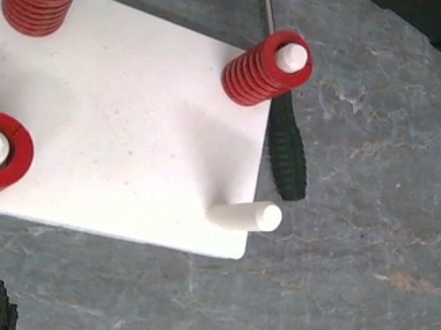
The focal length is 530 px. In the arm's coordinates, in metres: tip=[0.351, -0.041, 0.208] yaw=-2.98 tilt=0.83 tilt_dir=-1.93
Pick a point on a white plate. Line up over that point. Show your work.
White plate: pixel (123, 134)
Spot straight below the gripper: (84, 293)
Offset right in the picture ≈ 0.012 m
Offset up in the picture ≈ 0.081 m
Picture right, in the arm's axes = (cos(yaw), sin(yaw)) = (cos(-2.98), sin(-2.98)) = (-0.987, -0.161)
Picture up, in the arm's axes = (-sin(yaw), cos(yaw)) = (0.161, -0.987)
Move = offset right × picture right + offset up × picture up = 0.012 × (-0.987, -0.161) + 0.081 × (0.161, -0.987) = (0.001, -0.082) m
Target = tip + move = (0.351, -0.041) + (0.001, -0.082) = (0.352, -0.123) m
Distance to move = √(0.001² + (-0.082)²) = 0.082 m
Lined up to begin with (within 0.02 m)? 0.082 ≥ 0.02, so no
